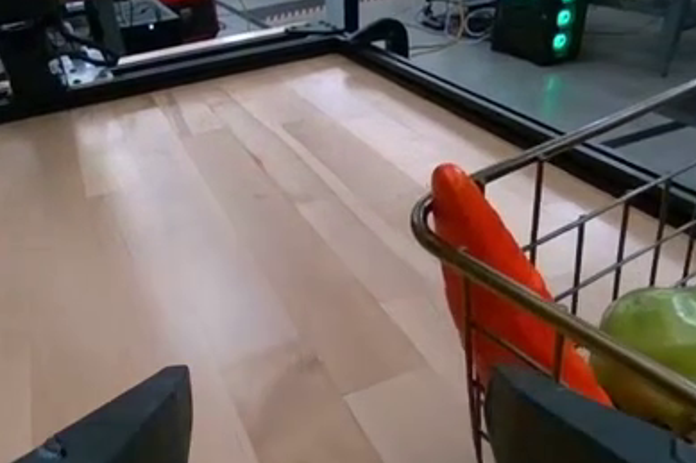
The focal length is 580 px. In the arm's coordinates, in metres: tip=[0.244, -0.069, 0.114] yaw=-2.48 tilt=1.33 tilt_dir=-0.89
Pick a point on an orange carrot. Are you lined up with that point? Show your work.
Orange carrot: pixel (478, 233)
Going straight down, the gripper lands: below the image
Offset right in the image ~ 0.042 m
Offset up in the image ~ 0.056 m
Image right, in the arm's axes = (cos(yaw), sin(yaw)) = (cos(-2.48), sin(-2.48)) = (-0.789, -0.614)
Image up, in the arm's axes = (-sin(yaw), cos(yaw)) = (0.614, -0.789)
Move = offset right * image right + offset up * image up = 0.042 * (-0.789, -0.614) + 0.056 * (0.614, -0.789) = (0.001, -0.070) m
Target = tip + move = (0.244, -0.069) + (0.001, -0.070) = (0.245, -0.139) m
Distance to move = sqrt(0.001**2 + (-0.070)**2) = 0.070 m
Lined up (within 0.02 m)? 0.070 >= 0.02, so no
